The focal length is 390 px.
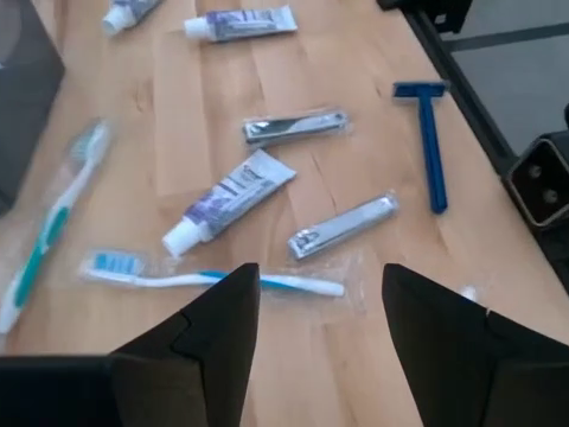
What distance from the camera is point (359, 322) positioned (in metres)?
0.225

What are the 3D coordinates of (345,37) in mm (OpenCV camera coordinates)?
(57, -163, 354)

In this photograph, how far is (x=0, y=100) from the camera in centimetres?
26.7

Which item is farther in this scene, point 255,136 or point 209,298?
point 255,136

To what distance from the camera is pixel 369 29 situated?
1.176ft

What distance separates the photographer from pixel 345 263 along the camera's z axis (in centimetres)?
24.3

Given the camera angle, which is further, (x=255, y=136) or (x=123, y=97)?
(x=123, y=97)

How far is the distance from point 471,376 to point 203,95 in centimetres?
30.9

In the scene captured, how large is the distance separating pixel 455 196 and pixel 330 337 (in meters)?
0.131

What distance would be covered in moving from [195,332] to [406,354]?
51mm

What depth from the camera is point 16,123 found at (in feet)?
0.927

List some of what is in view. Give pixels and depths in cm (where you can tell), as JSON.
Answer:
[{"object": "teal toothbrush", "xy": [50, 225], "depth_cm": 26.1}, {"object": "white-and-blue tube", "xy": [227, 203], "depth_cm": 25.3}, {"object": "slim light-blue toothbrush", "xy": [208, 279]}, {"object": "dark blue razor", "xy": [426, 141], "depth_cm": 27.7}]

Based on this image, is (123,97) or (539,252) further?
(123,97)

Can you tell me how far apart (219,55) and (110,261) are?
0.697ft

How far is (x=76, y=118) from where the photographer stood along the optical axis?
0.321m

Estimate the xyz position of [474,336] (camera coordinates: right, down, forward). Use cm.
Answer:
(3.2, 2.1, 6.3)

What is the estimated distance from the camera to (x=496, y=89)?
130.9 centimetres

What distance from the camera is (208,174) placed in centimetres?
28.4
